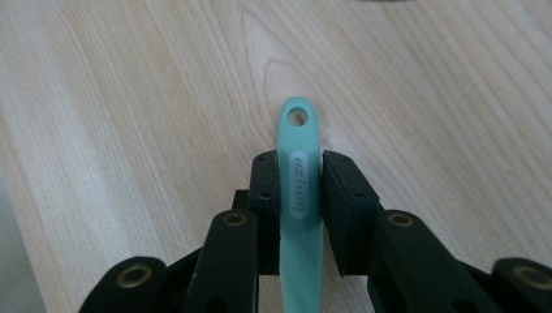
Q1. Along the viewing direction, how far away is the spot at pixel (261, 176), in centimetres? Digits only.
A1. 8

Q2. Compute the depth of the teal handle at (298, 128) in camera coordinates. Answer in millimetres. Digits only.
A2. 94

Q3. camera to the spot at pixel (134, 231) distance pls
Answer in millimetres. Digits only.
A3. 115

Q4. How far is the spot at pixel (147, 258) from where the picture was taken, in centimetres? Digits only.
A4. 6

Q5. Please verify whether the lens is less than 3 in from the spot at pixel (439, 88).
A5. No.

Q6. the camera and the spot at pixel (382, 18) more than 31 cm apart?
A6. No.

